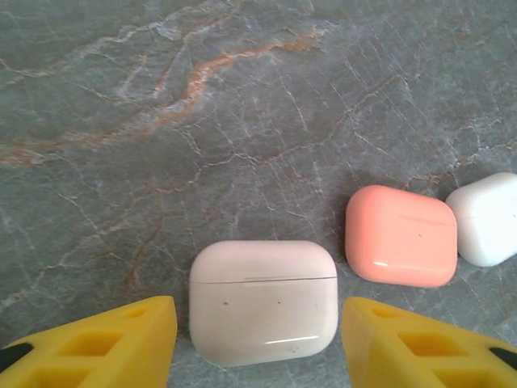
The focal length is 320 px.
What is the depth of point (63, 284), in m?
0.110
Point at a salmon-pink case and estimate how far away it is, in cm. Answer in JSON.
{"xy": [401, 235], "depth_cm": 14.2}
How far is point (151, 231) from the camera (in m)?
0.124
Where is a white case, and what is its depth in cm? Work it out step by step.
Pixel: (262, 301)
Edge pixels: (189, 304), (338, 304)
Size in the image = 338 - 189 = 149 px
Actual size ≈ 5.8 cm
Distance from the camera = focal length · actual size / size in the image = 320 · 5.8 / 149 = 12.5 cm
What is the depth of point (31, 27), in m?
0.123
